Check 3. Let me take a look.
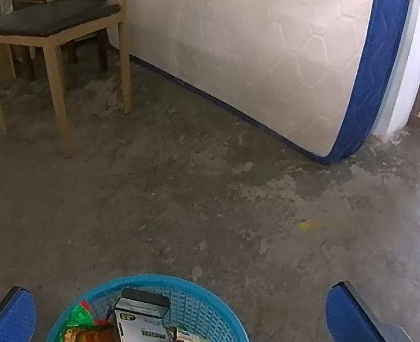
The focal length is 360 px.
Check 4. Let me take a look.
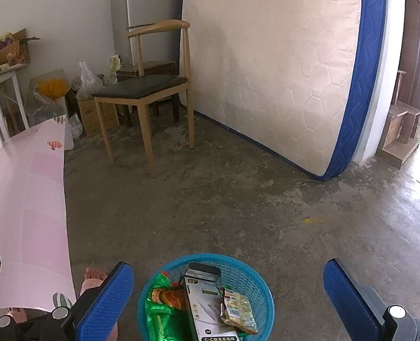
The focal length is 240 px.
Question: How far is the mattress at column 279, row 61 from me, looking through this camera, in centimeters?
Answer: 100.9 centimeters

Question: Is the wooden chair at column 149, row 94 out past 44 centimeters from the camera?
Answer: Yes

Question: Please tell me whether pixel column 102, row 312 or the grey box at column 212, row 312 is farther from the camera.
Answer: The grey box at column 212, row 312

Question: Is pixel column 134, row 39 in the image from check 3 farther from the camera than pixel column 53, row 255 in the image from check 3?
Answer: Yes

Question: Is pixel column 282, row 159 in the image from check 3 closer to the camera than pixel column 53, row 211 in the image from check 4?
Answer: No

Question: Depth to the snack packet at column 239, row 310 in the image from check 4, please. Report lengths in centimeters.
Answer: 39.1 centimeters

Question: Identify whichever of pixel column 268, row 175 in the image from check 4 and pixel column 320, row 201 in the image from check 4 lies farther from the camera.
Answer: Pixel column 268, row 175 in the image from check 4

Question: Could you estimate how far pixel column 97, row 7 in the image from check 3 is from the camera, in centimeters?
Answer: 99.5 centimeters

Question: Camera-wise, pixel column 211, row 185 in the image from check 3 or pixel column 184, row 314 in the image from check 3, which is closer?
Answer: Pixel column 184, row 314 in the image from check 3

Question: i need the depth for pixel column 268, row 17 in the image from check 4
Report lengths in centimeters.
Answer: 97.7 centimeters

